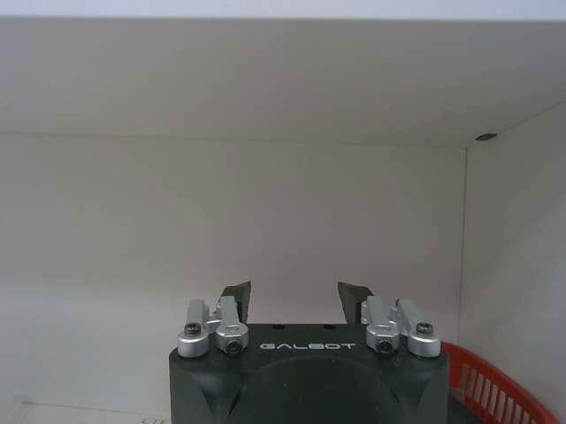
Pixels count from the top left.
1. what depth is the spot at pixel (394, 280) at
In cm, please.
Approximately 39.4 cm
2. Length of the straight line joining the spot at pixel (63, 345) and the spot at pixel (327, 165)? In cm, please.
Approximately 38.6 cm
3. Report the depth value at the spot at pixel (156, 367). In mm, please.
Approximately 406 mm
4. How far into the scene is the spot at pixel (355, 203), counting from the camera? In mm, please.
Approximately 399 mm
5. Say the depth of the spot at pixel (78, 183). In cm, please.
Approximately 42.1 cm
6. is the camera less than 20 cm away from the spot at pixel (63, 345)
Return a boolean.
False
